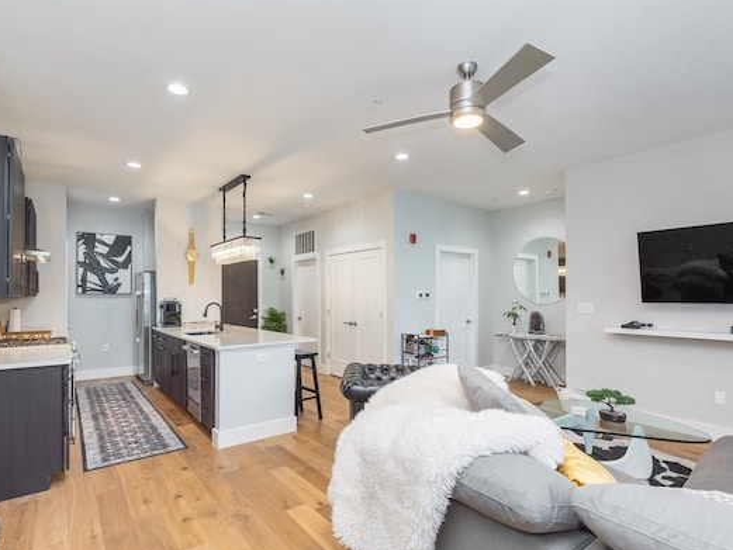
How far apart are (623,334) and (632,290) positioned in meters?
0.45

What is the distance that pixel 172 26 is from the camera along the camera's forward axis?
2.20 metres

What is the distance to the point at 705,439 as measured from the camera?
2.35 m

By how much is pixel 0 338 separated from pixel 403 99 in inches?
169

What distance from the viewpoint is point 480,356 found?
658 centimetres

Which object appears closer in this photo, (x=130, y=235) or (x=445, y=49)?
(x=445, y=49)

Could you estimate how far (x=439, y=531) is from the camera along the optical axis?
4.82 feet

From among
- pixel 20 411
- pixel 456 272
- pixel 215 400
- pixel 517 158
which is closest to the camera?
pixel 20 411

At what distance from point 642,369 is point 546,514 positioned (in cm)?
379

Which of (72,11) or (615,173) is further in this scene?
(615,173)

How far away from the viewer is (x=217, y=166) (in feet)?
14.8

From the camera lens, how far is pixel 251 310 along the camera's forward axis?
7.78 m

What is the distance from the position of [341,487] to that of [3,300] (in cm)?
462

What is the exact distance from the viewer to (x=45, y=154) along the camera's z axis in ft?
13.4

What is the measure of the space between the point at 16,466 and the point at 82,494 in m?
0.44

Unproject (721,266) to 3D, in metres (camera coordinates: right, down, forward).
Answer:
(3.05, -0.07, 3.59)

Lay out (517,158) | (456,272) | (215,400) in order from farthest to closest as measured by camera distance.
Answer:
1. (456,272)
2. (517,158)
3. (215,400)

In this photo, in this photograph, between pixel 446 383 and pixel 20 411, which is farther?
pixel 20 411

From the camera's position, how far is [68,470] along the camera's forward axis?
302cm

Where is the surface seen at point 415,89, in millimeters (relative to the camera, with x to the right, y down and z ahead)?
(331, -1247, 2822)

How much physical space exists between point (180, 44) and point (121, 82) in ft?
2.26

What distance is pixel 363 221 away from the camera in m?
6.00

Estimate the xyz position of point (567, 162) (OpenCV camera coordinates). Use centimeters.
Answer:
(210, -117, 437)
